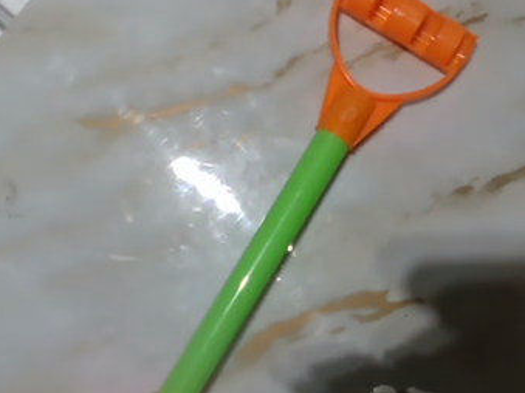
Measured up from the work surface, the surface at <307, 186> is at 18 millimetres.
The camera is 391 millimetres above the work surface.
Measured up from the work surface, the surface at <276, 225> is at 16 millimetres.
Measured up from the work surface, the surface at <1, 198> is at 0 millimetres.
